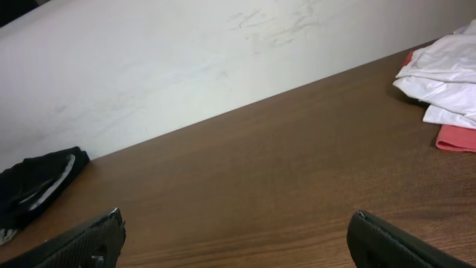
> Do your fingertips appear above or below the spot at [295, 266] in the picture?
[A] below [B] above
B
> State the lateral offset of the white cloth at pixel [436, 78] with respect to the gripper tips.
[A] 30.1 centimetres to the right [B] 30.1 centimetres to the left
A
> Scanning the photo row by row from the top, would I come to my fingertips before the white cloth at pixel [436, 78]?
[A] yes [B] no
B
